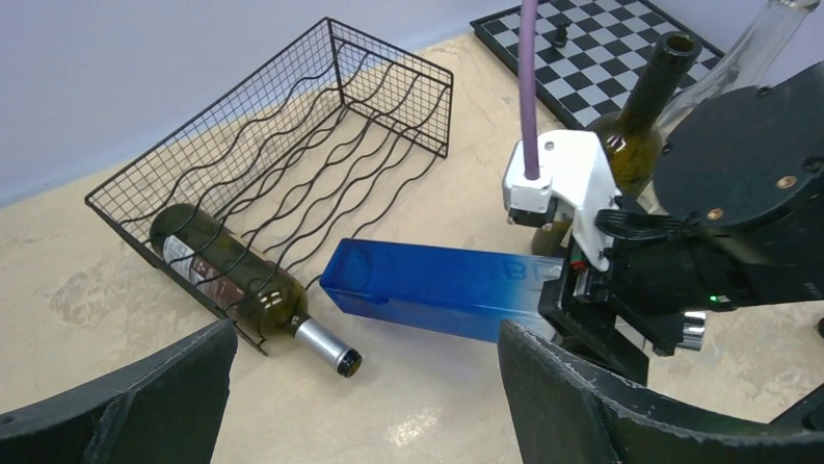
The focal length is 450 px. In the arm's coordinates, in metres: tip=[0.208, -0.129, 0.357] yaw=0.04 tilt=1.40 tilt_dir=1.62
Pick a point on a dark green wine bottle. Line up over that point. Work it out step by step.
Dark green wine bottle: pixel (256, 291)
Where the gripper would land: (395, 462)
Error right in the picture ≈ -0.139 m
Error up in the picture ≈ 0.152 m
Picture right, in the arm's axes = (cos(yaw), sin(yaw)) = (cos(0.04), sin(0.04)) = (0.999, 0.040)
Picture up, in the arm's axes = (-sin(yaw), cos(yaw)) = (-0.040, 0.999)
Move = error right × picture right + error up × picture up = -0.139 × (0.999, 0.040) + 0.152 × (-0.040, 0.999) = (-0.145, 0.146) m
Goal = tip + move = (0.208, -0.129) + (-0.145, 0.146) = (0.063, 0.017) m
Length of the move = √((-0.145)² + 0.146²) = 0.206 m
Lined up before moving (within 0.02 m)? 0.206 ≥ 0.02, so no
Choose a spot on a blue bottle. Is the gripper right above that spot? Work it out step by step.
Blue bottle: pixel (446, 290)
Where the gripper would land: (395, 462)
Error right in the picture ≈ 0.047 m
Error up in the picture ≈ 0.111 m
Picture right, in the arm's axes = (cos(yaw), sin(yaw)) = (cos(0.04), sin(0.04)) = (0.999, 0.040)
Picture up, in the arm's axes = (-sin(yaw), cos(yaw)) = (-0.040, 0.999)
Move = error right × picture right + error up × picture up = 0.047 × (0.999, 0.040) + 0.111 × (-0.040, 0.999) = (0.043, 0.113) m
Goal = tip + move = (0.208, -0.129) + (0.043, 0.113) = (0.251, -0.016) m
Length of the move = √(0.043² + 0.113²) = 0.121 m
Lined up (within 0.02 m)? 0.121 ≥ 0.02, so no
